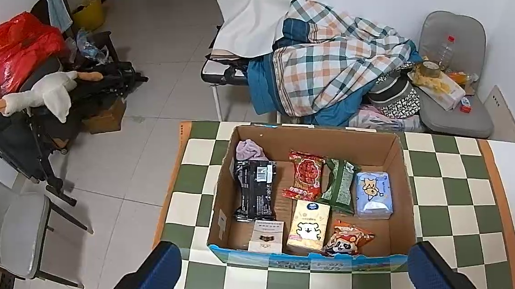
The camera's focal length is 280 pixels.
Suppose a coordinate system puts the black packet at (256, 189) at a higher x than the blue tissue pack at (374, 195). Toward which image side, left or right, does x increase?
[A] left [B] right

[A] left

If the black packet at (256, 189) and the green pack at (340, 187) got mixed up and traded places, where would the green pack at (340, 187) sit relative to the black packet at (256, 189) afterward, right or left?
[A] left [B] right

[A] left

